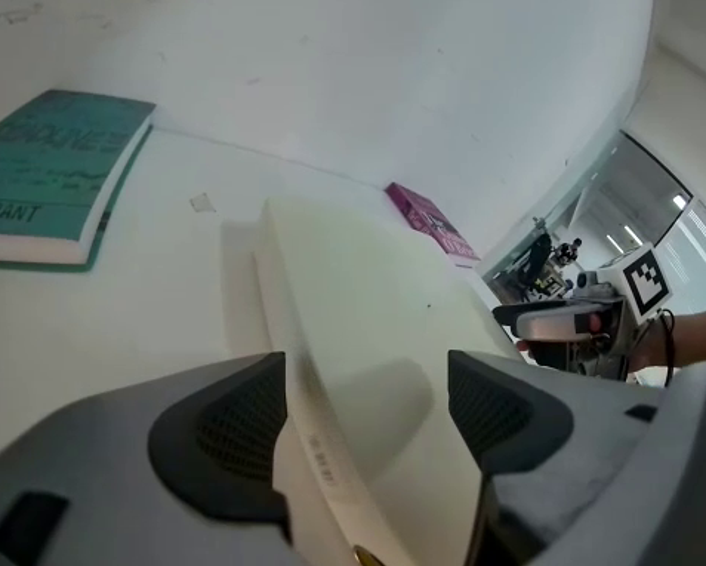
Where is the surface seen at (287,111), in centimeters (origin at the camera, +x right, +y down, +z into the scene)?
(-10.7, -25.9, 27.9)

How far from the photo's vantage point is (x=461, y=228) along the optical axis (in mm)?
924

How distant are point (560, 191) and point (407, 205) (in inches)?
57.21

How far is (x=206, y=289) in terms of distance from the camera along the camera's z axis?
15.4cm

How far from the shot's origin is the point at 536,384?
0.05 metres

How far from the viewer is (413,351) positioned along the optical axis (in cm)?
14.0

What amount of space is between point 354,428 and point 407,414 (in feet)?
0.11

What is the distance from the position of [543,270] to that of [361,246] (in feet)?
13.81

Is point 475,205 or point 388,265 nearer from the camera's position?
point 388,265

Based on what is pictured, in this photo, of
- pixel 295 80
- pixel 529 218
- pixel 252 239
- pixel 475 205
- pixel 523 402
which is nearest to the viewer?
pixel 523 402

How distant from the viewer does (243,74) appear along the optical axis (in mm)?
208

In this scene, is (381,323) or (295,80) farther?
(295,80)

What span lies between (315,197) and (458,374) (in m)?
0.31

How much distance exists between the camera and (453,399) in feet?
0.29

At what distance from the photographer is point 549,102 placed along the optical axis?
17.25 inches

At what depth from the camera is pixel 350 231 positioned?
6.96 inches

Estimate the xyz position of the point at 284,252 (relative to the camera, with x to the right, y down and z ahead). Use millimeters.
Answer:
(-41, -18, 133)

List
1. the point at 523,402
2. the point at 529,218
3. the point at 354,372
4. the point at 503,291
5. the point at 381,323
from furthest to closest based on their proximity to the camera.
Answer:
the point at 503,291 > the point at 529,218 > the point at 381,323 > the point at 354,372 > the point at 523,402

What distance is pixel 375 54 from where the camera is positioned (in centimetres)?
23.8

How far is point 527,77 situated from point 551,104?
25.9cm

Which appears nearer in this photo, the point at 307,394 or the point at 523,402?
the point at 523,402

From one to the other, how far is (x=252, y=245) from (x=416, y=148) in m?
0.44

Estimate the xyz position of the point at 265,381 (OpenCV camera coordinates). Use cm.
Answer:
(-3.1, 3.5, 7.6)
